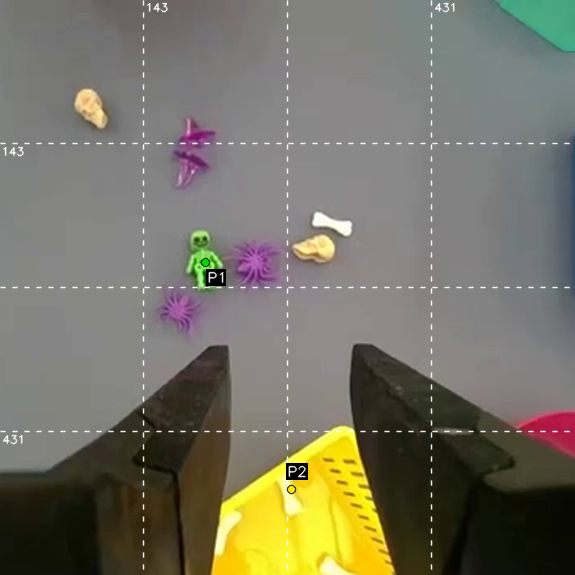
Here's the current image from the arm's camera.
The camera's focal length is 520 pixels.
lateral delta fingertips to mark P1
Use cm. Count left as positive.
+3.4
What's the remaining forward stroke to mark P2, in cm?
13.6
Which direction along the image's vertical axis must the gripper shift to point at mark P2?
down
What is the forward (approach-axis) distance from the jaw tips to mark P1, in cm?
19.0
